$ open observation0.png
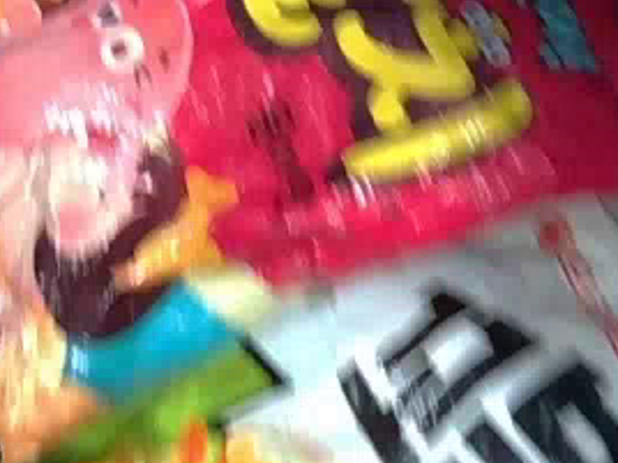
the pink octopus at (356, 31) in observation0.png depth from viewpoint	21 cm.
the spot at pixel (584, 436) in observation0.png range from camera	21 cm.
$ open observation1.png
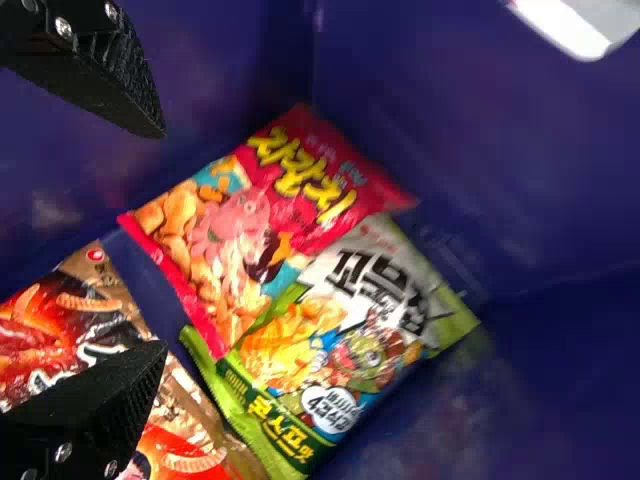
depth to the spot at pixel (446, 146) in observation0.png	20 cm.
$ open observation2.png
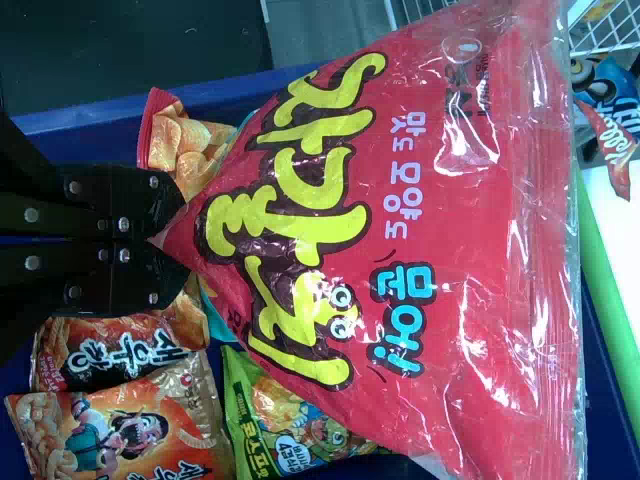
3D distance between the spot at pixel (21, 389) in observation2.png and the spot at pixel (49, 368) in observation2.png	2 cm.
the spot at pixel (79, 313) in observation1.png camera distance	34 cm.
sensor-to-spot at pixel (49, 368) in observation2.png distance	20 cm.
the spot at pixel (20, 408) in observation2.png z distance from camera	19 cm.
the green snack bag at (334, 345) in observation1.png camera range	33 cm.
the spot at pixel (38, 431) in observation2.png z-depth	19 cm.
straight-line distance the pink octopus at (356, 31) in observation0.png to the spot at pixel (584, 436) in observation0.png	11 cm.
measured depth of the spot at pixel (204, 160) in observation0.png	21 cm.
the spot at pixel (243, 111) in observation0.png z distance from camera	21 cm.
